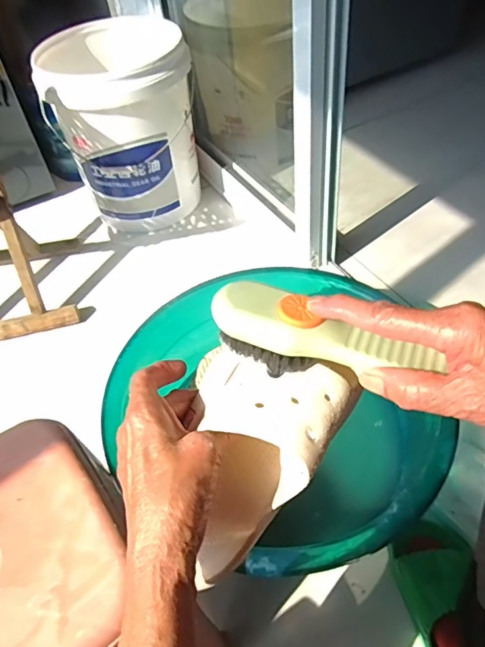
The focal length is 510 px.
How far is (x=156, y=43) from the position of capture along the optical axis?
1.077 m

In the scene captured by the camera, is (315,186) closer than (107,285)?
Yes

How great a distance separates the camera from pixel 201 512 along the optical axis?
0.276 m

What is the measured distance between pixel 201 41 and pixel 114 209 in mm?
416

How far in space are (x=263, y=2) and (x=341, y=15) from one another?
0.516 metres

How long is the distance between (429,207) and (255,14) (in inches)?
22.87

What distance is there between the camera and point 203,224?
120.5 centimetres

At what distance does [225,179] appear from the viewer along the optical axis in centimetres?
124.4

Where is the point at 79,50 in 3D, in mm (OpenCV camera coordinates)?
(-365, -611, 1144)

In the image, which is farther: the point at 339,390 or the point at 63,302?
the point at 63,302

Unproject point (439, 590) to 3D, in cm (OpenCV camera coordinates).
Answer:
(23.3, 31.6, 60.6)

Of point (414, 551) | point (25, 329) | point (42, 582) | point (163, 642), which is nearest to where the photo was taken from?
point (163, 642)

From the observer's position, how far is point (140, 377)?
1.100ft

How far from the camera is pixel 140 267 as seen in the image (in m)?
1.132

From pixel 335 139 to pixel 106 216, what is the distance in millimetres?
605

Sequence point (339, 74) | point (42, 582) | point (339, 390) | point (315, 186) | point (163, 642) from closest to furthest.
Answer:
point (163, 642), point (339, 390), point (42, 582), point (339, 74), point (315, 186)

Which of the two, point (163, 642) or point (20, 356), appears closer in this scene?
point (163, 642)

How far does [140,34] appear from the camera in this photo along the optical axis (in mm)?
1127

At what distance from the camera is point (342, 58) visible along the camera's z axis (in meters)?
0.753

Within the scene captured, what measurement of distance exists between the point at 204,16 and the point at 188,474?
3.988ft

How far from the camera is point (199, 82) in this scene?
3.899 ft

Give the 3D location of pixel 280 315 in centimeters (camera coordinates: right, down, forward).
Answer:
(2.2, -0.5, 29.1)

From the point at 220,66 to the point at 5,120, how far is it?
614mm
